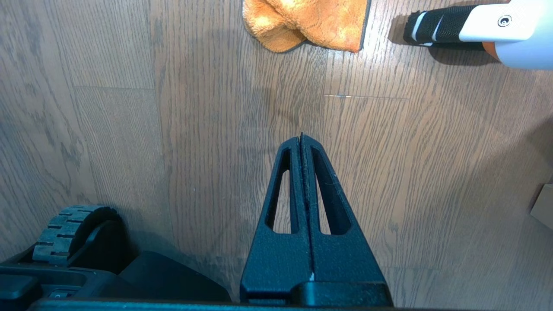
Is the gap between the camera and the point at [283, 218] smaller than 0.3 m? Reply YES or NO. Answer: NO
